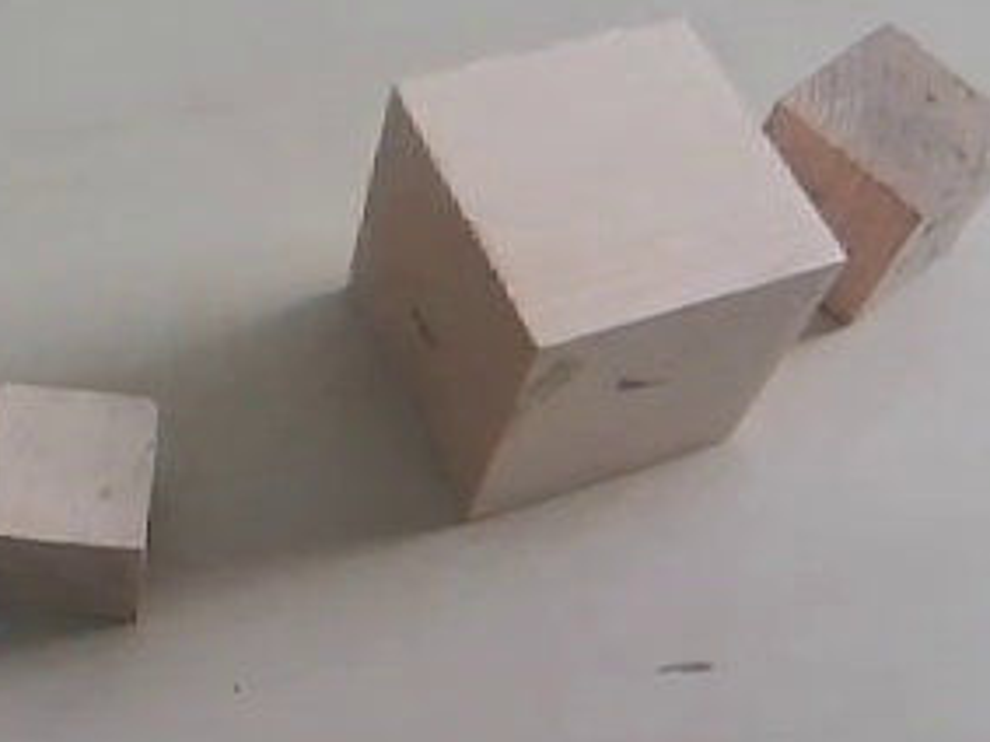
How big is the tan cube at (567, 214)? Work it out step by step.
Physical size ≈ 11.2 cm
Edges: (487, 60), (688, 448)
Apparent size = √((688 − 487)² + (448 − 60)²) = 437 px
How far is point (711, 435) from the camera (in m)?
0.447
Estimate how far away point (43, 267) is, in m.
0.463
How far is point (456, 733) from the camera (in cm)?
40.7
